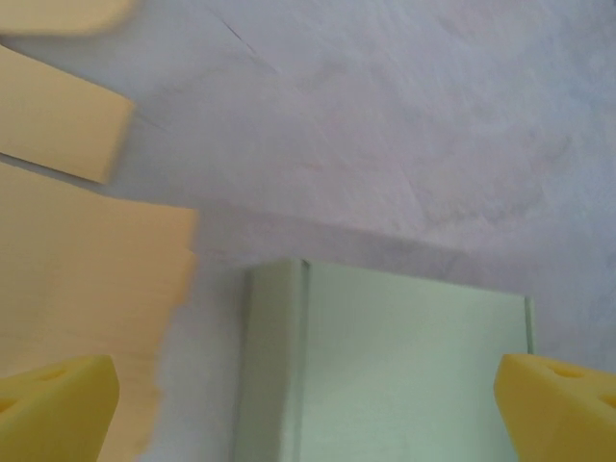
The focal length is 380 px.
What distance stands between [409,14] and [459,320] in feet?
0.72

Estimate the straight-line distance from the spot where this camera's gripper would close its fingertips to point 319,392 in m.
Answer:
0.04

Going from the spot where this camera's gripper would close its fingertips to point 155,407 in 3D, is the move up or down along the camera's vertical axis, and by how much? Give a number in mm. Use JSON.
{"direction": "down", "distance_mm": 20}

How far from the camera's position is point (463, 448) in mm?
163

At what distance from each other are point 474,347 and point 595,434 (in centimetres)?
11.9

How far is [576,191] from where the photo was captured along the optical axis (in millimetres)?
357

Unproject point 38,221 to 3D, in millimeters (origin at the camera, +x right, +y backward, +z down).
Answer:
(-94, -132, -4)

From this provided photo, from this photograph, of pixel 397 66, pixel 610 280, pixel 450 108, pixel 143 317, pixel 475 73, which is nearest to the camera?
pixel 143 317

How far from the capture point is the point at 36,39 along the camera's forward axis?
14.2cm

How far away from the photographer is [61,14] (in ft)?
0.49

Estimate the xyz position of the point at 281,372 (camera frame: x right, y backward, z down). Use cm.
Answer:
(-0.7, -13.1, 4.8)

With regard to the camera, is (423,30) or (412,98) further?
(423,30)

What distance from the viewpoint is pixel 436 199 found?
0.811 feet

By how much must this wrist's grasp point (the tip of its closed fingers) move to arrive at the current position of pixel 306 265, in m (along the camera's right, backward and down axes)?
(0.001, -0.045, -0.023)

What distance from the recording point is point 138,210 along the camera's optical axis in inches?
5.64

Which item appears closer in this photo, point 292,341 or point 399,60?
point 292,341

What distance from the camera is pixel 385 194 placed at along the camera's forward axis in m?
0.22

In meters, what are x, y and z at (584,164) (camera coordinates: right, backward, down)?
(0.286, -0.379, -0.069)

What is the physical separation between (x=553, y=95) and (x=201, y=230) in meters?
0.38

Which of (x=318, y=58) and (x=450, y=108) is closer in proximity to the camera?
(x=318, y=58)

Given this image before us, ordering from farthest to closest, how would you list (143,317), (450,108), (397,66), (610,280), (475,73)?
(610,280) → (475,73) → (450,108) → (397,66) → (143,317)

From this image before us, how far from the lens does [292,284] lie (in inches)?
5.29

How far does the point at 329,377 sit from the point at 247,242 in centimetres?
7.0

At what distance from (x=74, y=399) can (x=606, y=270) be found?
17.42 inches

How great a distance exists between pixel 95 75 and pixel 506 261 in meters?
0.28

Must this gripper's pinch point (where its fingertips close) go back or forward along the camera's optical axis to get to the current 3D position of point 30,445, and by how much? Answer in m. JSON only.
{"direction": "back", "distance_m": 0.027}

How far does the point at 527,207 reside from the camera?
0.31 m
